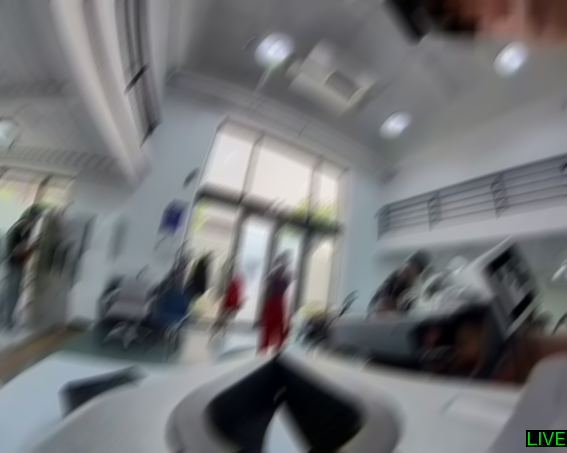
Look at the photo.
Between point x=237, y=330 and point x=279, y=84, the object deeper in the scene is point x=279, y=84.
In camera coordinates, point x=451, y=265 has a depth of 423 cm.
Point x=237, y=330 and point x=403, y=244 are 445 cm apart.
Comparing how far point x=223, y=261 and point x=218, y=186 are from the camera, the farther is point x=218, y=186.
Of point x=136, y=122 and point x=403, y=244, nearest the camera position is point x=136, y=122.
